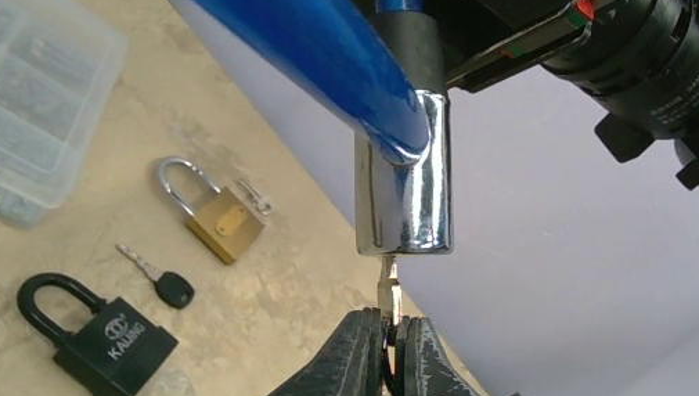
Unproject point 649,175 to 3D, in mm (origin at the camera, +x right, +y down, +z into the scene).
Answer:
(332, -26, 627)

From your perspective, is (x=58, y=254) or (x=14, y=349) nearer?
(x=14, y=349)

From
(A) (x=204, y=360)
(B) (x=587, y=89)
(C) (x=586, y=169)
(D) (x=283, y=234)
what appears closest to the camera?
(B) (x=587, y=89)

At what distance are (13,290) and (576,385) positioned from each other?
628 mm

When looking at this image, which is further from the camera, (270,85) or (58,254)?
(270,85)

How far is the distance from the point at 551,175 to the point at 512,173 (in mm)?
44

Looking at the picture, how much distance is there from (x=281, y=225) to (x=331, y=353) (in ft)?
1.642

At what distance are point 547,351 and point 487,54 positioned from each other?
2.049 feet

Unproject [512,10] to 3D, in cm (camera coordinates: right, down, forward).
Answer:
(4.6, -5.3, 16.6)

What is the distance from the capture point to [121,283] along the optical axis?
42.0 centimetres

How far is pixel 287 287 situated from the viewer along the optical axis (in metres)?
0.552

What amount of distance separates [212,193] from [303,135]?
22.3 centimetres

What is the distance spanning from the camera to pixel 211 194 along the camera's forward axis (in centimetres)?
55.2

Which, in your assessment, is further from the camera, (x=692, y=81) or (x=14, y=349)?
(x=14, y=349)

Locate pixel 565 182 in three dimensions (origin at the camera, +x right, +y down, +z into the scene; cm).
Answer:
(24.8, -1.9, 66.2)

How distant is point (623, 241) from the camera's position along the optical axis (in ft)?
2.148

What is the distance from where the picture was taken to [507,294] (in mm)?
722

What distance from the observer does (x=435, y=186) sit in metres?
0.135

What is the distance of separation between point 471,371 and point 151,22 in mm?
559

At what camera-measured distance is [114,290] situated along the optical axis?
16.28 inches

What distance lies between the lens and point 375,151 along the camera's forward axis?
0.134 m

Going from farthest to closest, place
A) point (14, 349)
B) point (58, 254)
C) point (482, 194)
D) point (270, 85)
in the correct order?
point (270, 85), point (482, 194), point (58, 254), point (14, 349)

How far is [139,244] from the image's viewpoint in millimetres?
454
